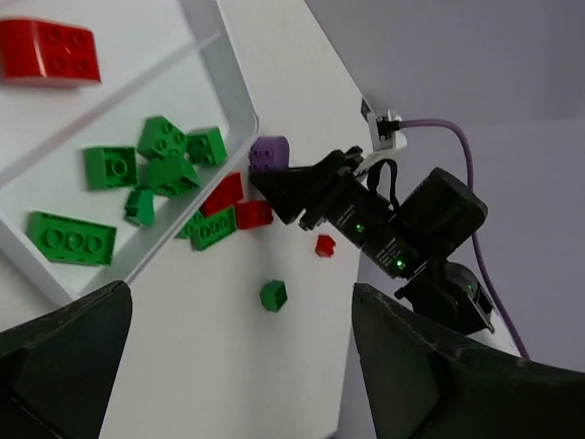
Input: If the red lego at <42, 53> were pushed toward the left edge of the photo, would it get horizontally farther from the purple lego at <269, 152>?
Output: Yes.
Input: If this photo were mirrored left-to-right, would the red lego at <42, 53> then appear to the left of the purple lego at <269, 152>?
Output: No.
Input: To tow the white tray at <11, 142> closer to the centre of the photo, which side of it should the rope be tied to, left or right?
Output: Right.
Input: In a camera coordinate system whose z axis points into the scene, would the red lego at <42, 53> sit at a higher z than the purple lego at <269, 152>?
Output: No.
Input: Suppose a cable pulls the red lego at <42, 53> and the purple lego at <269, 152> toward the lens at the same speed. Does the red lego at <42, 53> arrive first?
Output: Yes.
